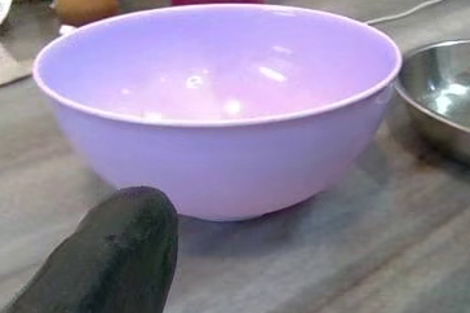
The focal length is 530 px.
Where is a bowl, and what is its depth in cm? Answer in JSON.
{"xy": [235, 107], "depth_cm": 27.4}
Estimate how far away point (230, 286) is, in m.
0.188
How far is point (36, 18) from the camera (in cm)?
45.9
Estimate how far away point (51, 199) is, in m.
0.232
